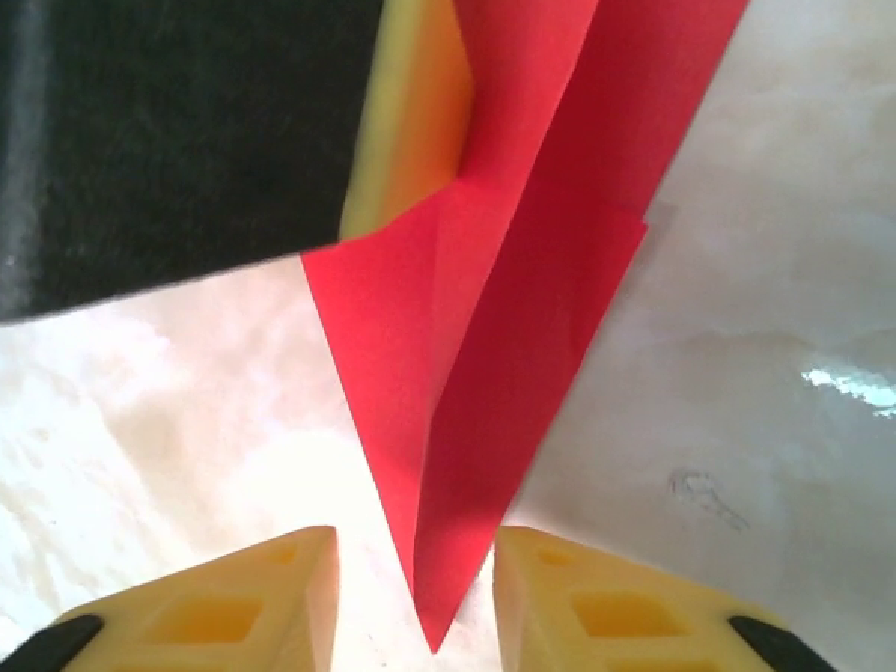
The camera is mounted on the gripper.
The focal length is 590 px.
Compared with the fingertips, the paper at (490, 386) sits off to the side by 14 mm right.
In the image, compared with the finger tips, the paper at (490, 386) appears higher.
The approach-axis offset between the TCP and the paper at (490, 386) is 29 mm.
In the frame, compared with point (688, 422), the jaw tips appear lower.
